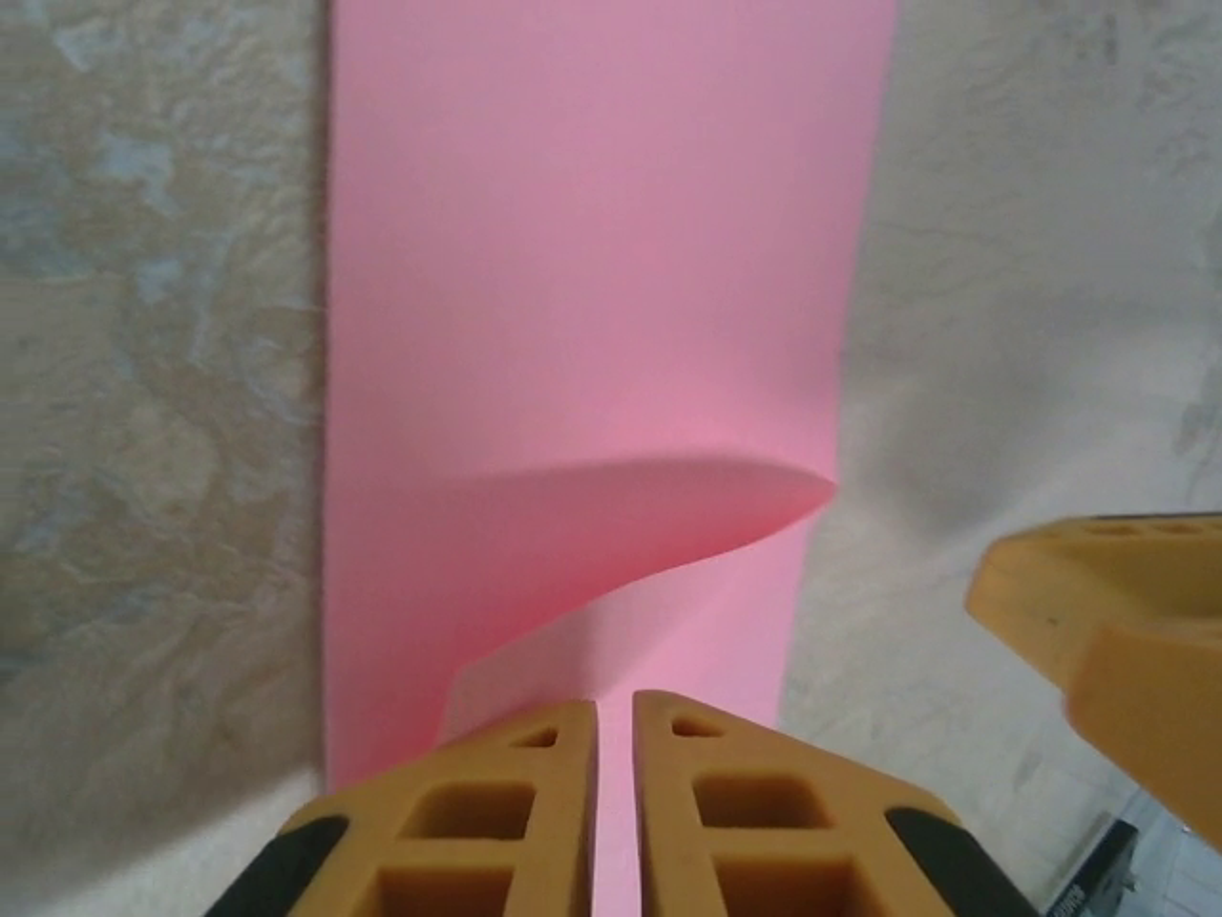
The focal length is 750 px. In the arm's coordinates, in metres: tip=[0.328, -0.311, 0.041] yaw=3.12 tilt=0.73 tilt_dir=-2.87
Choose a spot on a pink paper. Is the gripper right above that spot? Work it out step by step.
Pink paper: pixel (596, 201)
Where the gripper would land: (513, 656)
Offset right in the picture ~ 0.014 m
Offset up in the picture ~ 0.063 m
Picture right, in the arm's axes = (cos(yaw), sin(yaw)) = (cos(3.12), sin(3.12)) = (-1.000, 0.022)
Picture up, in the arm's axes = (-sin(yaw), cos(yaw)) = (-0.022, -1.000)
Move = offset right * picture right + offset up * picture up = 0.014 * (-1.000, 0.022) + 0.063 * (-0.022, -1.000) = (-0.015, -0.063) m
Target = tip + move = (0.328, -0.311) + (-0.015, -0.063) = (0.313, -0.374) m
Distance to move = sqrt((-0.015)**2 + (-0.063)**2) = 0.065 m
Lined up (within 0.02 m)? 0.065 >= 0.02, so no
